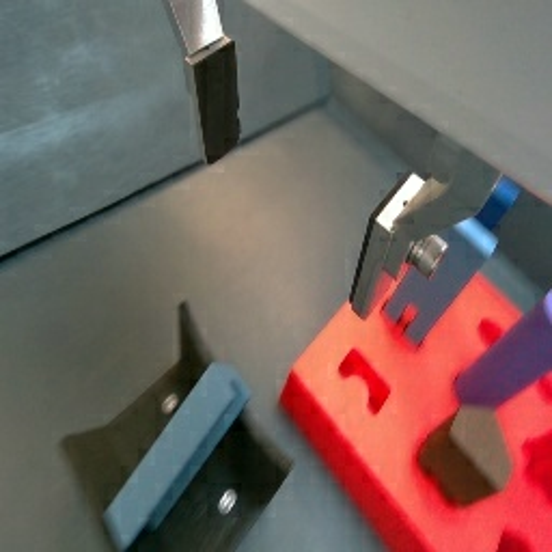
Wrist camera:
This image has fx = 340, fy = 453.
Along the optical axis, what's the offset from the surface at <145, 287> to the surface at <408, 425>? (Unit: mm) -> -70 mm
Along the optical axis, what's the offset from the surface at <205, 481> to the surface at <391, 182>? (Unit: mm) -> 248 mm
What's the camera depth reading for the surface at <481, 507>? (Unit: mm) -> 253 mm
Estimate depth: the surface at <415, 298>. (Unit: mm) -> 293 mm
